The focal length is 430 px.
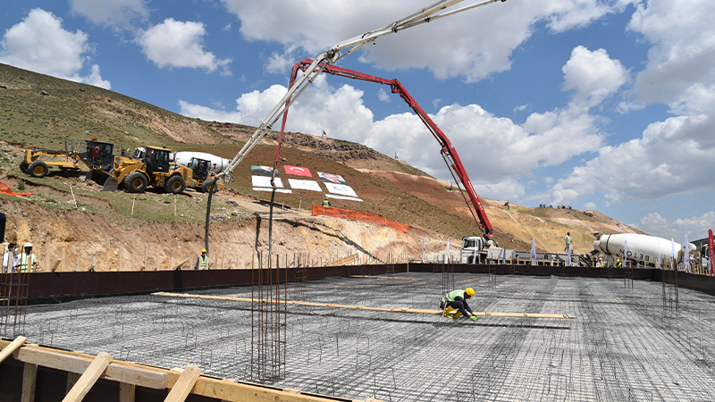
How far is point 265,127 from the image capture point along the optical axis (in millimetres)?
24016

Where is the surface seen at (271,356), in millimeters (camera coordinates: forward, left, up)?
(6738, 1363, -2465)

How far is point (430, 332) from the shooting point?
8.80m

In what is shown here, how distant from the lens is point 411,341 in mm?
7902

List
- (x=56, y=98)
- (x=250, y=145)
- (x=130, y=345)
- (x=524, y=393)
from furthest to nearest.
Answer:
(x=56, y=98) → (x=250, y=145) → (x=130, y=345) → (x=524, y=393)

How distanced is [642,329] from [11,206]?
896 inches

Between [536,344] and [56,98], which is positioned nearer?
[536,344]

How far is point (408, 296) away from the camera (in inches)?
607

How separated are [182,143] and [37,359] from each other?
81.0m

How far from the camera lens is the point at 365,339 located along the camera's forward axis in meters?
8.05

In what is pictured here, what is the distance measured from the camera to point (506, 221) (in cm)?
7969

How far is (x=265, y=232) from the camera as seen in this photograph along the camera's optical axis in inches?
1187

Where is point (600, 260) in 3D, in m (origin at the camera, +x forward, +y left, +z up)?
(36.12, -20.56, -5.04)

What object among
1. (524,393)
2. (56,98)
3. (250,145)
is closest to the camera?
(524,393)

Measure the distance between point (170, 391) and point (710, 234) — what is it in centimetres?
2497

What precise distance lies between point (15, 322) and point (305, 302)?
6.95 meters

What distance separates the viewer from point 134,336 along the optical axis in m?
7.91

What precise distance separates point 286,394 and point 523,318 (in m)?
8.59

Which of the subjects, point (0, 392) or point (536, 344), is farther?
point (536, 344)

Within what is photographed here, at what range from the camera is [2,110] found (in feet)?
183

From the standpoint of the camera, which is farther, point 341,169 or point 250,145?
point 341,169

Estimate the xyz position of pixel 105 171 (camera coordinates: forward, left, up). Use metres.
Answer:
(27.00, 15.99, 1.90)

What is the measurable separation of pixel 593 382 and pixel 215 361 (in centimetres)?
528
